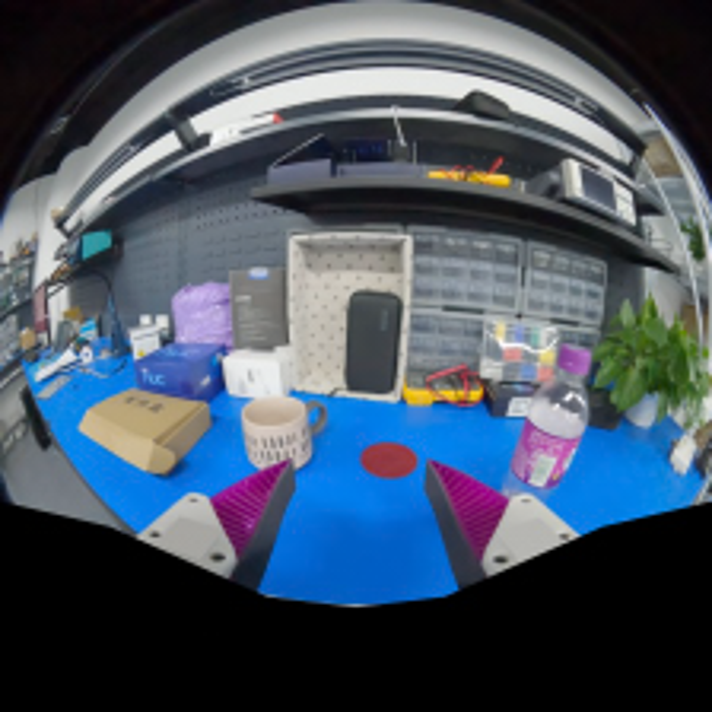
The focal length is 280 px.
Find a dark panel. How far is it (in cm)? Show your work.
Location: (351, 319)
Endpoints: (375, 294), (375, 392)
Apparent size = 392 - 294 = 98 px
Physical size ≈ 20.8 cm
Depth = focal length · physical size / apparent size = 280 · 20.8 / 98 = 59.4 cm
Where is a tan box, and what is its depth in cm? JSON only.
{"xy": [144, 427], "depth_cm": 32.4}
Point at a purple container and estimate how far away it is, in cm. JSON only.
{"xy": [201, 316], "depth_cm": 63.3}
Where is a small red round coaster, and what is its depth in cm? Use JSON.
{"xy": [389, 459], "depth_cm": 40.7}
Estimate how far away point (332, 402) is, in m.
0.587
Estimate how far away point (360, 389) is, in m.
0.604
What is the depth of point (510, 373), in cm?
55.3
